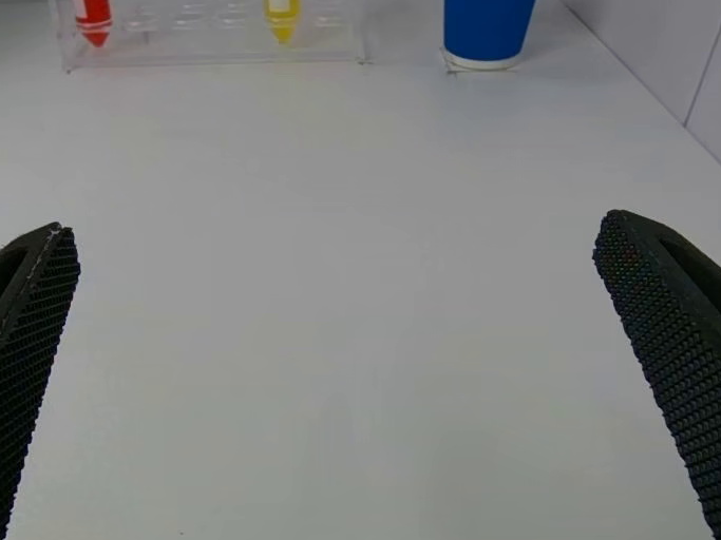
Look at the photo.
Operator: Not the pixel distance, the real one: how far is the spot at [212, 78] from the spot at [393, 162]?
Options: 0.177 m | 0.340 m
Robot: 0.177 m
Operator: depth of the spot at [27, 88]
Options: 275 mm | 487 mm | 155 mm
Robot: 487 mm
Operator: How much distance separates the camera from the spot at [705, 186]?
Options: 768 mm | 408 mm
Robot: 408 mm
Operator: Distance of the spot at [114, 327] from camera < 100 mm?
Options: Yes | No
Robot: No
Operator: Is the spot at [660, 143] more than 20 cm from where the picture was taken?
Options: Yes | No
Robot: Yes
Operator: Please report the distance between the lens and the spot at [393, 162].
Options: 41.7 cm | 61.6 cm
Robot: 41.7 cm
